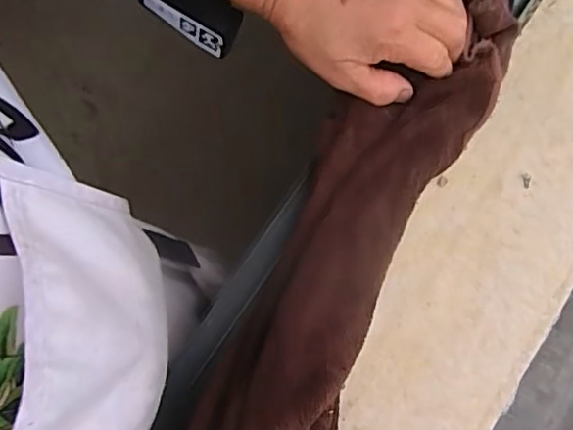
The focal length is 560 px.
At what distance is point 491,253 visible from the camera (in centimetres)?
38.0

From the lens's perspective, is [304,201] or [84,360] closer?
[84,360]

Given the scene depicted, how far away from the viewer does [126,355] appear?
9.53 inches

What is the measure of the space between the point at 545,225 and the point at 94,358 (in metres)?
0.31

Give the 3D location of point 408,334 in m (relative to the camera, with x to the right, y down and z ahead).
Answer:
(0.083, 0.081, 0.360)

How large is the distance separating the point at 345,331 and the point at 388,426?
0.233 feet

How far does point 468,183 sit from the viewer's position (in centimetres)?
40.4

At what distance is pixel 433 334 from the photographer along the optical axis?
358 millimetres

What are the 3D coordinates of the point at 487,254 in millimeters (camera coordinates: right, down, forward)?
(140, 29, 380)

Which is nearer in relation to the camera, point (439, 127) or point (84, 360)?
point (84, 360)

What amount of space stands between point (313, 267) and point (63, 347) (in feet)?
0.62

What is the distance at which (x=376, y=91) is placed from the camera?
41.3 cm

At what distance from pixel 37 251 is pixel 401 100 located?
0.29m

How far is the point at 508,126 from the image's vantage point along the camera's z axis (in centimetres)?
41.7

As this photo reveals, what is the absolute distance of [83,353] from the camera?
0.709 ft

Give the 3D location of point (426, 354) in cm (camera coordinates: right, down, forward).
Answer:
(9.3, 9.2, 35.2)

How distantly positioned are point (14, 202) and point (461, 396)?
0.28 meters

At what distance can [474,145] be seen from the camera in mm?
412

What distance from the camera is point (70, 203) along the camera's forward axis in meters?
0.24

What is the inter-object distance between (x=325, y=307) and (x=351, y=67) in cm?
16.8

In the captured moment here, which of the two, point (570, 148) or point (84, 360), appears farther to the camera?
point (570, 148)
